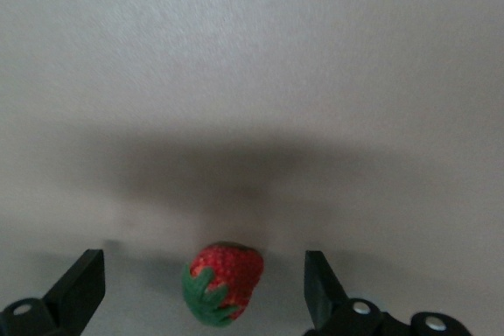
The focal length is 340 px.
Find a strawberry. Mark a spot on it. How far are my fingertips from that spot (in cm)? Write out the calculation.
Where the fingertips would meet: pixel (205, 258), depth ≈ 16.4 cm
Strawberry: pixel (220, 279), depth ≈ 13.8 cm
Forward = object depth − fingertip depth = 13.8 − 16.4 = -2.6 cm
Right of the fingertips ≈ 0.8 cm
Down from the fingertips ≈ -0.1 cm
Straight-line distance = √(forward² + right² + down²) = √((-2.6)² + 0.8² + (-0.1)²) = 2.7 cm
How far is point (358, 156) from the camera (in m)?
0.15
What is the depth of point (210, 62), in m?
0.15
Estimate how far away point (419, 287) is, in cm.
16.2
